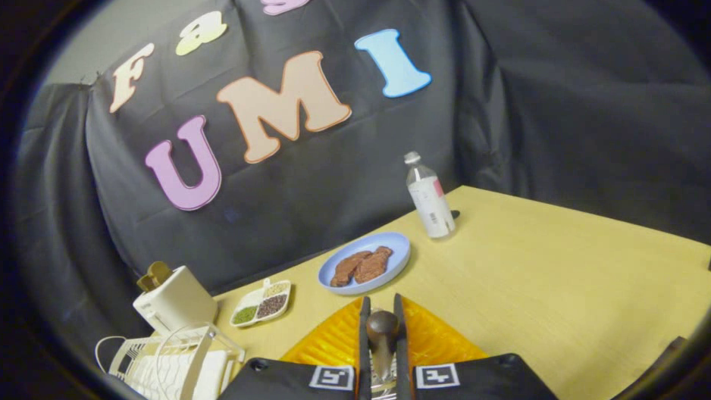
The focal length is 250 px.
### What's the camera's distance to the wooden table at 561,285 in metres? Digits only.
0.213

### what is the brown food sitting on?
it's sitting on a blue plate on the table.

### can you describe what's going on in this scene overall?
a gripper with orange fingers is reaching over a light wooden table that has a blue plate of brown food, a bottle, a divided white dish and a white toaster-like appliance on it. a white rack sits at the lower left. behind the table is a dark cloth backdrop with big colorful letters on it.

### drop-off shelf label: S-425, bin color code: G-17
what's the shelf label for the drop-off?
S-425

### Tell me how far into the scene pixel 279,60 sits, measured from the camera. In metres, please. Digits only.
0.690

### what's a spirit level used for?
it's used to check whether a surface is perfectly horizontal or vertical.

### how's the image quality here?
a bit soft, with dark, rounded fisheye edges

